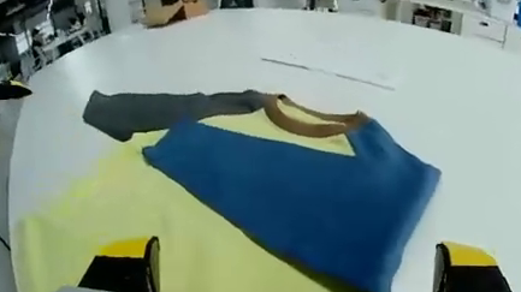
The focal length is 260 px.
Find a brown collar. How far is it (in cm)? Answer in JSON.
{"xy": [338, 124], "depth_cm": 30.3}
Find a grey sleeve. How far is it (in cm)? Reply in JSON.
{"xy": [122, 115], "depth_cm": 35.4}
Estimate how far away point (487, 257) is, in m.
0.070
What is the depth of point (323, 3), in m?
2.878
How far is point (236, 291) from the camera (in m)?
0.143
